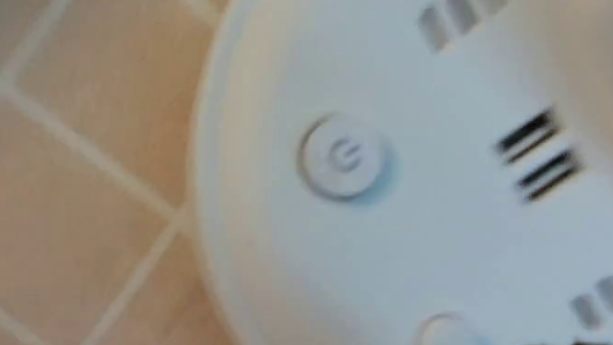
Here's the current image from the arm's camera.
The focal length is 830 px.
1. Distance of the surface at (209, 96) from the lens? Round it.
approx. 16 centimetres
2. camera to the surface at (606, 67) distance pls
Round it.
approx. 17 centimetres
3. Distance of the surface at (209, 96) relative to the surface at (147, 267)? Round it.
approx. 5 centimetres
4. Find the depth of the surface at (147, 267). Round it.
approx. 18 centimetres
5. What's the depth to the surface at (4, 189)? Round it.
approx. 18 centimetres
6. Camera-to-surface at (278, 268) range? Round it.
approx. 16 centimetres
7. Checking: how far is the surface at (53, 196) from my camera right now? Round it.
approx. 18 centimetres
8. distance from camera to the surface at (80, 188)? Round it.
approx. 18 centimetres
